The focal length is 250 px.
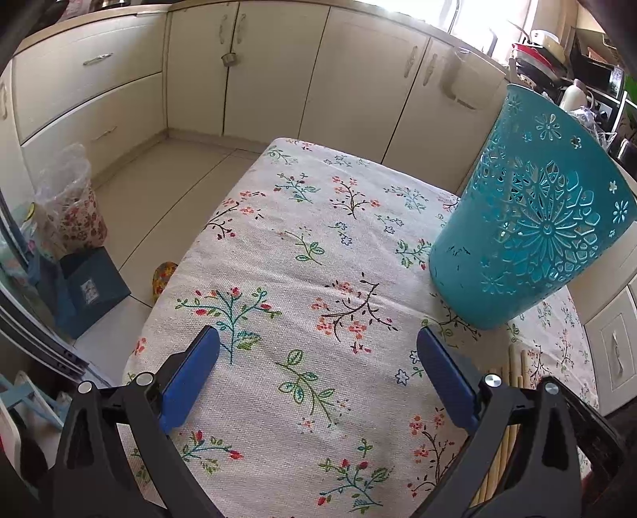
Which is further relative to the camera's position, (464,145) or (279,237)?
(464,145)

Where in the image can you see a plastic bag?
(70, 207)

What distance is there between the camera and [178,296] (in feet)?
0.40

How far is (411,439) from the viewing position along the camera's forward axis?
9.9 cm

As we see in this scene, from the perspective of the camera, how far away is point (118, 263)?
55.6cm

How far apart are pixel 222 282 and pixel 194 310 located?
24 millimetres

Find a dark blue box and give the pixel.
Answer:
[92, 287]

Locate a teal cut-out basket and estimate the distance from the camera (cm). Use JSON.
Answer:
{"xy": [526, 223], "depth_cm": 9.8}

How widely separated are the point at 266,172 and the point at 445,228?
16.3 centimetres

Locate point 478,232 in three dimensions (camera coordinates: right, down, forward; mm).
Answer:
(103, -17, 132)

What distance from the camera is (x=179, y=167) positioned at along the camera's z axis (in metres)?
0.89

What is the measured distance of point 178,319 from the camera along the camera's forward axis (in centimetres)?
11.3

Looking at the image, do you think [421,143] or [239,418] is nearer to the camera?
[239,418]

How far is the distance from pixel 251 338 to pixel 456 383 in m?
0.10

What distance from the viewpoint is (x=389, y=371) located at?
124 mm

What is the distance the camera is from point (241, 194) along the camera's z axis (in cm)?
18.6

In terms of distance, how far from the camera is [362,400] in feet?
0.36

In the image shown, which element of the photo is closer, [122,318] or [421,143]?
[122,318]

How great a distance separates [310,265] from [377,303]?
0.05 meters

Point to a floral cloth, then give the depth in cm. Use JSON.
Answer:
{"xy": [303, 279], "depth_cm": 15.1}

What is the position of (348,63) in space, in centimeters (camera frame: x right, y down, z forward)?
(11.3, -70.1, 66.6)
